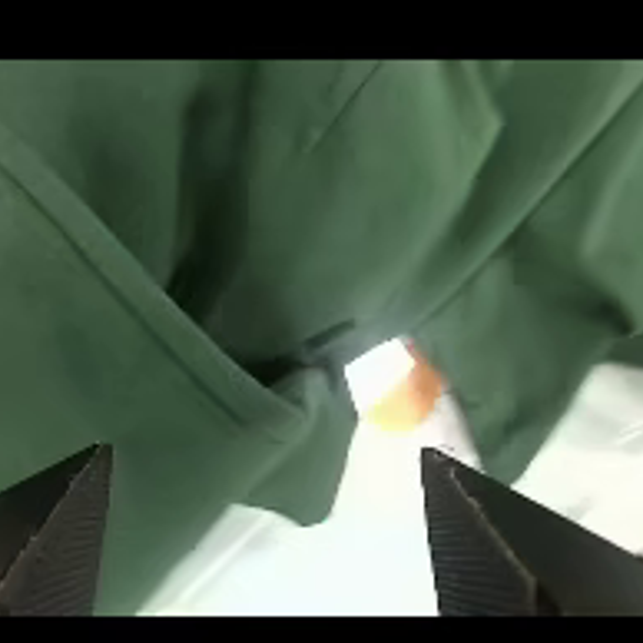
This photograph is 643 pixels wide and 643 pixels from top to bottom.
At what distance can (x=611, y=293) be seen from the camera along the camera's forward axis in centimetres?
33.0

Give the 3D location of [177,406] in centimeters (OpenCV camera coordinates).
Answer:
(-4.8, 2.8, 26.2)

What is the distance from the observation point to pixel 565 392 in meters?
0.343

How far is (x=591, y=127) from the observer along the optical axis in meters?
0.308

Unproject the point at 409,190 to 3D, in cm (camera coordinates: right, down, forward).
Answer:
(3.2, -4.7, 29.1)

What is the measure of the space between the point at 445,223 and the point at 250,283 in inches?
3.23

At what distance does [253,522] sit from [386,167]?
14.1 centimetres

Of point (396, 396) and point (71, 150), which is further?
point (396, 396)

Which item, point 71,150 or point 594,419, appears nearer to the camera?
point 71,150

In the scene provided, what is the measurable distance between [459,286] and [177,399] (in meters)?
0.125

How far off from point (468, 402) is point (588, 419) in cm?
7.6

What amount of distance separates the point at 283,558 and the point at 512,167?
0.176 meters

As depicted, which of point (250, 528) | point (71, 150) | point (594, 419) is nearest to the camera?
point (71, 150)

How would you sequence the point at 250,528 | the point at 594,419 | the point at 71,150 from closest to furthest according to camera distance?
1. the point at 71,150
2. the point at 250,528
3. the point at 594,419

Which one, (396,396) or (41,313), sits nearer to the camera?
(41,313)

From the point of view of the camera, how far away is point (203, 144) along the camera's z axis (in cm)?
26.2

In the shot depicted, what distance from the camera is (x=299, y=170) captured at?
0.276 meters

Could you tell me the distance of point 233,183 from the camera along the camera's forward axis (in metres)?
0.269

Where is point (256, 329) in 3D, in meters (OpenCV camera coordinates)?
(-0.023, 0.003, 0.280)

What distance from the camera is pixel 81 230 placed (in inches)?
9.51

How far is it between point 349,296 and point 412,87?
0.251 ft

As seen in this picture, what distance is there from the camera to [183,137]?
0.258 meters

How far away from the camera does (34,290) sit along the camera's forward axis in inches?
9.51
